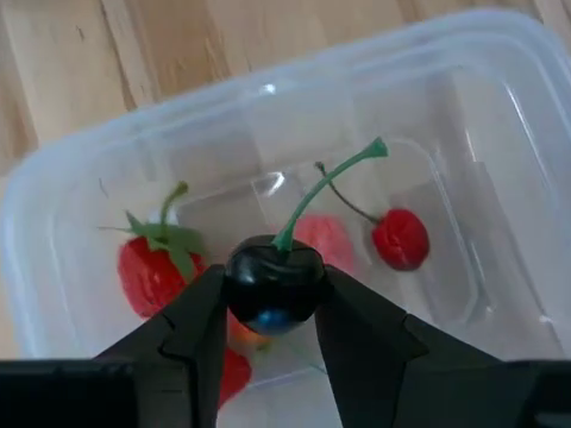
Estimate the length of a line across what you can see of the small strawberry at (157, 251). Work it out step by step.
Real size ≈ 3.4 cm
Edge pixels: (118, 262), (201, 239)
Apparent size = √((201 - 118)² + (262 - 239)²) = 86 px
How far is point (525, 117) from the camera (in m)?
0.160
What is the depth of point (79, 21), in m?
0.176
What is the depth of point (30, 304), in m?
0.167
